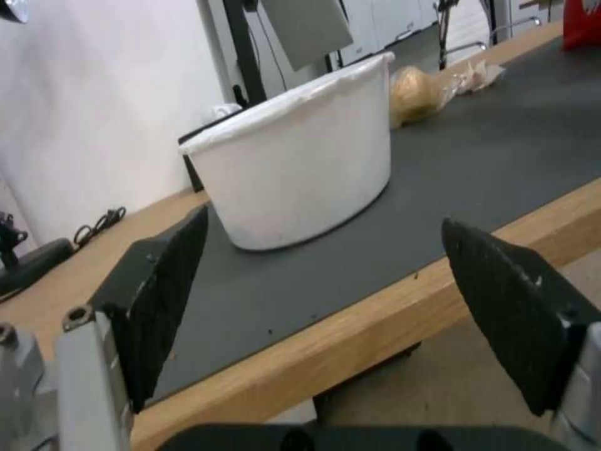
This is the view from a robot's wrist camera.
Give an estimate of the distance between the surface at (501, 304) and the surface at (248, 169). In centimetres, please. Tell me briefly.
Just about 19.0 cm.
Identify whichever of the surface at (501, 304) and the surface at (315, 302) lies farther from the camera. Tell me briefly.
The surface at (315, 302) sits farther back.
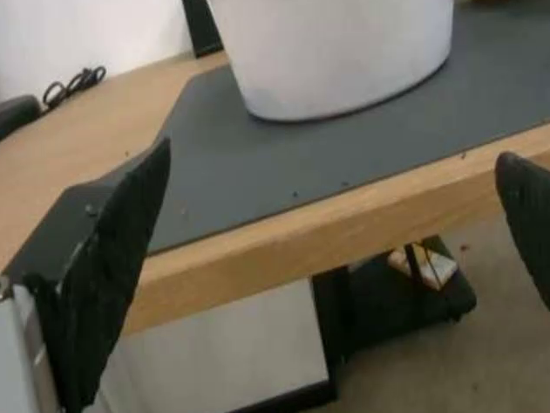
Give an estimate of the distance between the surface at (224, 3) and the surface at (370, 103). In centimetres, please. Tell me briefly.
Just about 12.0 cm.
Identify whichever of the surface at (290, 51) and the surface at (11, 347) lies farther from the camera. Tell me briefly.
The surface at (290, 51) sits farther back.
